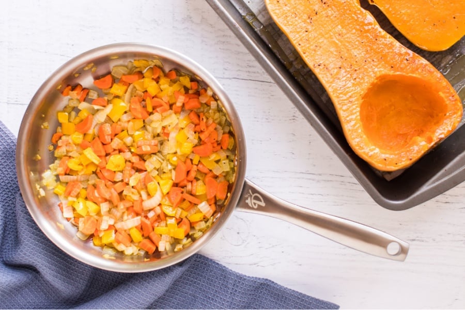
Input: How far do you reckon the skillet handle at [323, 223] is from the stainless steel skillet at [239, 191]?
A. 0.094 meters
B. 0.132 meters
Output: A. 0.094 meters
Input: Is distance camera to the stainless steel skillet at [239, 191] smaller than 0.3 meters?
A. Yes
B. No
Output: B. No
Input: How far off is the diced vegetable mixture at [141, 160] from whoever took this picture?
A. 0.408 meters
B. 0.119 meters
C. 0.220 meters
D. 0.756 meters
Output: D. 0.756 meters
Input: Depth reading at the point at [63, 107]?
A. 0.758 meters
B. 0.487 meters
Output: A. 0.758 meters
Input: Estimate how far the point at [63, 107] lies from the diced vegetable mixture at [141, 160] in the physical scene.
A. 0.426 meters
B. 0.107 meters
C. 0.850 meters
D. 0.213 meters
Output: B. 0.107 meters
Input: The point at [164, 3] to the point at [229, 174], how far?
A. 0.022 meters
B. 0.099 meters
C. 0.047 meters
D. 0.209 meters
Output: D. 0.209 meters
